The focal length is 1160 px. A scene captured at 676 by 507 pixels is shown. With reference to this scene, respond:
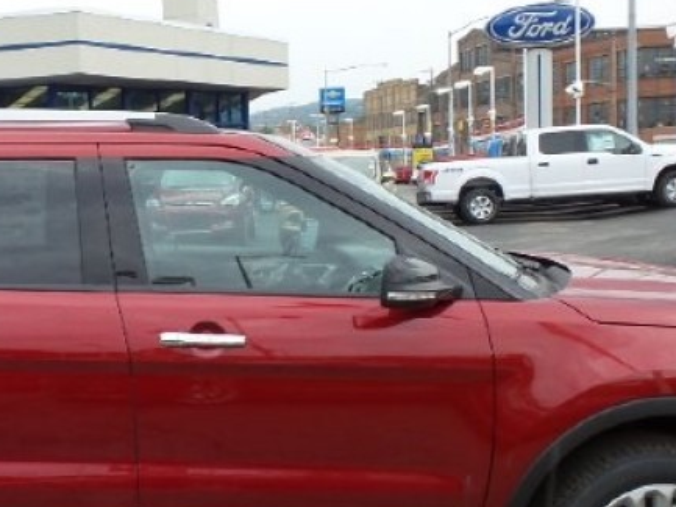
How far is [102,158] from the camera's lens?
366 cm

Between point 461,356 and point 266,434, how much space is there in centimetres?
63

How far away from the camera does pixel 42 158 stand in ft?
11.9

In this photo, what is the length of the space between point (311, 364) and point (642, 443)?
1.06 m

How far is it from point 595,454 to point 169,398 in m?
1.32

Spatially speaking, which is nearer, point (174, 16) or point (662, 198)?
point (662, 198)

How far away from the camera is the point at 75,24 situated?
23.8 meters

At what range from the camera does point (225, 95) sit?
31.7 m

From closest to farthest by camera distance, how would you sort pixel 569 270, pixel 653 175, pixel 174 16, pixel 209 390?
pixel 209 390, pixel 569 270, pixel 653 175, pixel 174 16

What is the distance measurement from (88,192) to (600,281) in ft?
5.72

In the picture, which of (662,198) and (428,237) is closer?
(428,237)

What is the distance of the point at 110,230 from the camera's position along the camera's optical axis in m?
3.58

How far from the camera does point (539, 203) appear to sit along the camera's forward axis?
22.9 meters

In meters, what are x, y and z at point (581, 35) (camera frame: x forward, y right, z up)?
(33.82, 6.62, 6.05)

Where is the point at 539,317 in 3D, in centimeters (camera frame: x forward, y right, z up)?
(365, 60, -19)

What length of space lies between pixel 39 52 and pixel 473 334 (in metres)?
22.0

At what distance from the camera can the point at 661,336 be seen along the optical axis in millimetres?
3692

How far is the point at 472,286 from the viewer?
368cm

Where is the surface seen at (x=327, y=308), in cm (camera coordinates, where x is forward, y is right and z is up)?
(356, -4, -17)

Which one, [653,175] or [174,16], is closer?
[653,175]

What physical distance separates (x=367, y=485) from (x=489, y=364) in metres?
0.52

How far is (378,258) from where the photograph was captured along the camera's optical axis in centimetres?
369

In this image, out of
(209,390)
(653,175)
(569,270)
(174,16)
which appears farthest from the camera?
(174,16)
